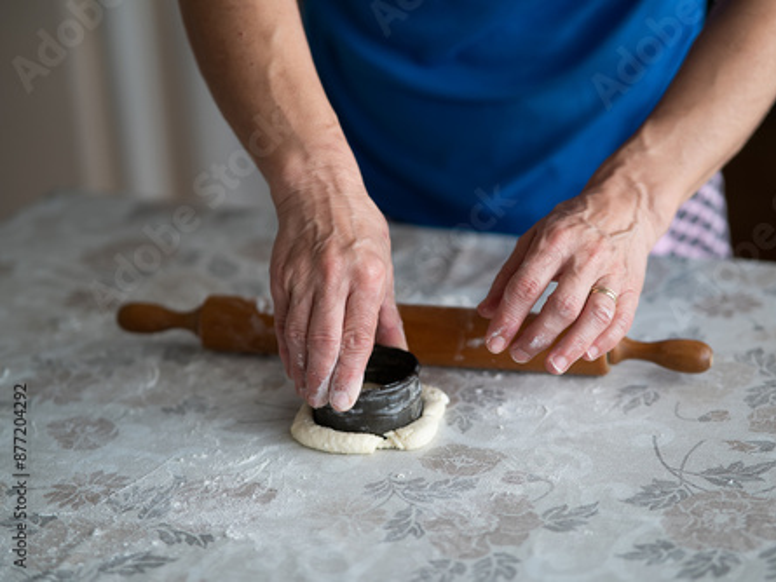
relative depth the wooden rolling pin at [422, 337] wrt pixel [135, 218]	-30.1 centimetres
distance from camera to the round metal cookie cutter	92.6 centimetres
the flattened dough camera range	91.9 centimetres
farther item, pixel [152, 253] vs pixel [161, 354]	Pixel [152, 253]
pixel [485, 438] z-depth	93.3 centimetres
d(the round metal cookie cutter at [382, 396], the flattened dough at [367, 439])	3.1 centimetres
